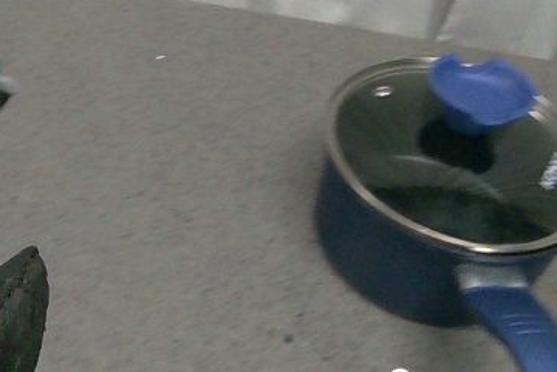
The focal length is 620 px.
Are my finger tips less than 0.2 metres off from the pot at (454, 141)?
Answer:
no
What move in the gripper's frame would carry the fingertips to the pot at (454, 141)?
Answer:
0.121 metres to the right / 0.114 metres down / 0.257 metres forward
